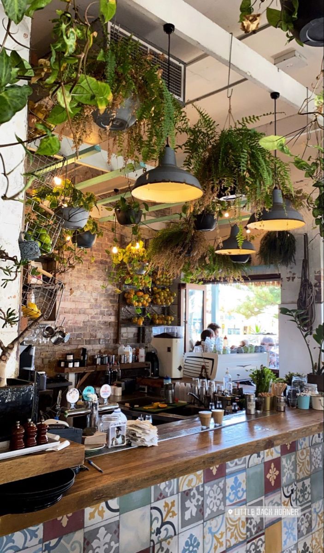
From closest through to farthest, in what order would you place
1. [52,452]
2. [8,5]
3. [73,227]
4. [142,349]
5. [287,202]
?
[8,5] → [52,452] → [73,227] → [287,202] → [142,349]

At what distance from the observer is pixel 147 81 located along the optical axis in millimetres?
2102

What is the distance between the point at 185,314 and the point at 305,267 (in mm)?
3096

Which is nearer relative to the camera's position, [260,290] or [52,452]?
[52,452]

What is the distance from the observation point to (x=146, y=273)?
240 inches

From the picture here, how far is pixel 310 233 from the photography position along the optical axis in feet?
15.5

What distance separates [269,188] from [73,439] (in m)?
1.68

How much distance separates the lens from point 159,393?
220 inches

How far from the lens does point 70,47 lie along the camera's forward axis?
3.44 ft

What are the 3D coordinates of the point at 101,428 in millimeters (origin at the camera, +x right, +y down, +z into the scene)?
(-302, 763, 2195)

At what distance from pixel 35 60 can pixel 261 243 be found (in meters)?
3.16

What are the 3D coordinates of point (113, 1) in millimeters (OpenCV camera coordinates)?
(-126, -715, 1141)

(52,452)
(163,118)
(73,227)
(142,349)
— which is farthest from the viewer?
(142,349)

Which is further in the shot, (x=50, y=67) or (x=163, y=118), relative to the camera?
(x=163, y=118)

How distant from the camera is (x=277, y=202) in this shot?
2.65 meters

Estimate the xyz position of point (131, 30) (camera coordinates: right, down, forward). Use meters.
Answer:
(-0.19, -1.50, 2.67)

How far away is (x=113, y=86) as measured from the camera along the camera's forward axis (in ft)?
6.64

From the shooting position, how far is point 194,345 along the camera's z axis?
7.62m

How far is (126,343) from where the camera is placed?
681 centimetres

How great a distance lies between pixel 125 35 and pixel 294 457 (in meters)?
2.74

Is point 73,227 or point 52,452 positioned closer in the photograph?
point 52,452

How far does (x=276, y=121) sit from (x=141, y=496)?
11.5ft

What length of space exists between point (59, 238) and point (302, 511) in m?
2.42
